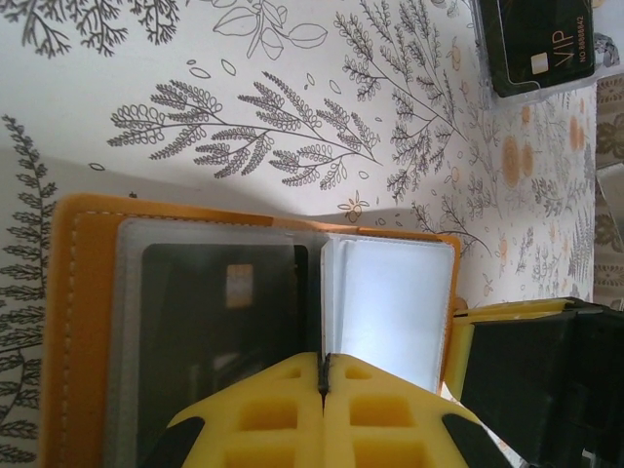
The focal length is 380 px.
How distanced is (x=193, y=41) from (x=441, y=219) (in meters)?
0.154

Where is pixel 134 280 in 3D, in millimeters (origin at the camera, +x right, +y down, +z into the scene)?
(-38, 10, 80)

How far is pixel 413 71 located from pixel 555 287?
313 mm

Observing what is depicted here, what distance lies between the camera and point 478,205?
246 mm

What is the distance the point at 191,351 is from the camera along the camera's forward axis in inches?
3.58

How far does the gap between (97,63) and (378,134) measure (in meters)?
0.112

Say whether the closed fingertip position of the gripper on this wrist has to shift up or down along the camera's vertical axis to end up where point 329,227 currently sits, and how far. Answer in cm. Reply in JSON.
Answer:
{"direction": "up", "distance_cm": 3.7}

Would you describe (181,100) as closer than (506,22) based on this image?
Yes

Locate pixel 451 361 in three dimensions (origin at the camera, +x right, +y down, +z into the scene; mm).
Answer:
(62, 57, 170)

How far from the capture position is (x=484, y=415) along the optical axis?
0.160 m

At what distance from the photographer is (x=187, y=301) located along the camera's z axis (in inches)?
3.55

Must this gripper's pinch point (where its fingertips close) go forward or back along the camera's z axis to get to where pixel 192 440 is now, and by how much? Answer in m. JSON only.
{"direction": "back", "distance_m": 0.037}

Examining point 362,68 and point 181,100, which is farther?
point 362,68

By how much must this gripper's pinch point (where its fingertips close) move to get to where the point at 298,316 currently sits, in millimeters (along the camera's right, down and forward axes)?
(-7, -9, 25)

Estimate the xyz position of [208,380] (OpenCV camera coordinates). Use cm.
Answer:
(-2.7, 3.6, 9.4)

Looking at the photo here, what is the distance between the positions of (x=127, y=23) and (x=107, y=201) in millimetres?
48

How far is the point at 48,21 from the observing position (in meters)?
0.082

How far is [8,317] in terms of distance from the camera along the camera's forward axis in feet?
0.256

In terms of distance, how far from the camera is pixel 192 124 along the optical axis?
10.6cm

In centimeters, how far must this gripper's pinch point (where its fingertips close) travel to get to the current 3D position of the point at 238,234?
4.2

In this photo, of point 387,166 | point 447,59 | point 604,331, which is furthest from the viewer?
point 447,59

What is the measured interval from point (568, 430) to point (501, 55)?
21.3 centimetres

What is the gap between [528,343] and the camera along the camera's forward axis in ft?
0.485

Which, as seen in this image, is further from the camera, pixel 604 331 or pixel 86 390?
pixel 604 331

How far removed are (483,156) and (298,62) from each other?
16.6cm

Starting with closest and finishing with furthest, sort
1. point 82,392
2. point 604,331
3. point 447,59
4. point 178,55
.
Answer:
point 82,392 < point 178,55 < point 604,331 < point 447,59

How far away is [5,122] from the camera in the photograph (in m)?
0.077
